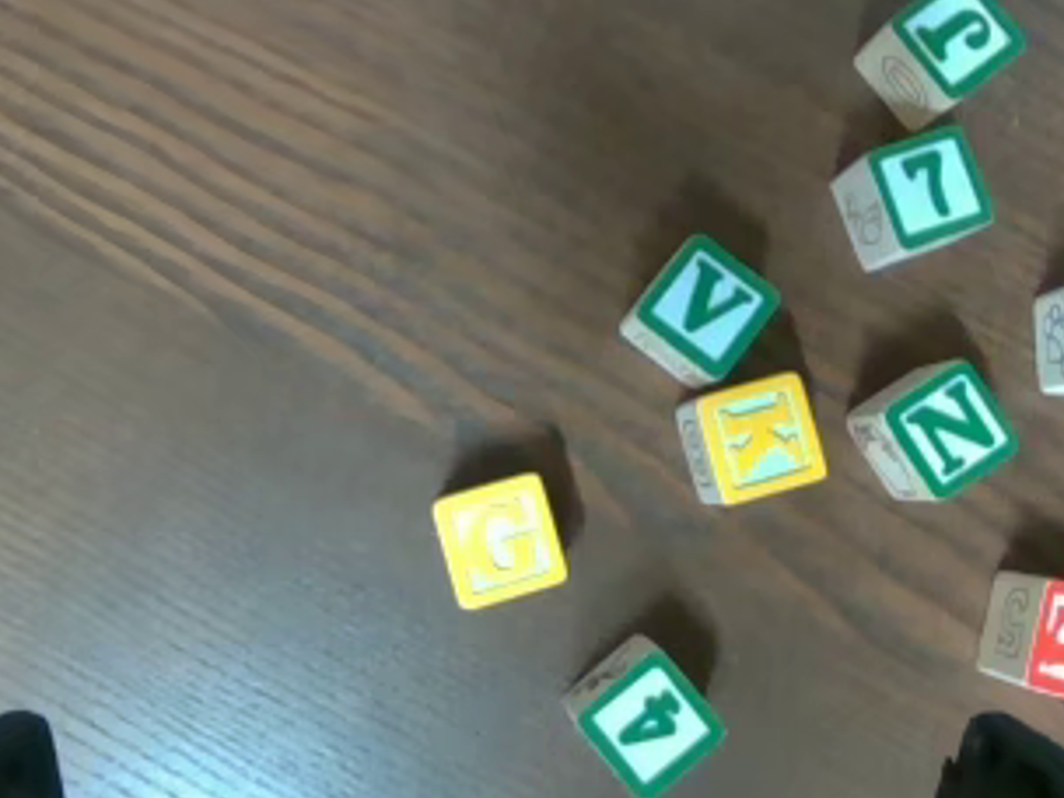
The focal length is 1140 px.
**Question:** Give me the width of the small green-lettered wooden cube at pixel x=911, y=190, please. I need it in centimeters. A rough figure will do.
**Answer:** roughly 4 cm

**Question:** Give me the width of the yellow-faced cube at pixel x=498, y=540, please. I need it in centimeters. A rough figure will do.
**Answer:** roughly 3 cm

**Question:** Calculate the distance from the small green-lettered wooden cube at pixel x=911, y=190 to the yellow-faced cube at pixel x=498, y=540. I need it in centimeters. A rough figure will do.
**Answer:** roughly 15 cm

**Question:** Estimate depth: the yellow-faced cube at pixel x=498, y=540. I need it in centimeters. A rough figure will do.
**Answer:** roughly 30 cm

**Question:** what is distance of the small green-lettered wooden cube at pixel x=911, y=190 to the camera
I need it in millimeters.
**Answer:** roughly 317 mm

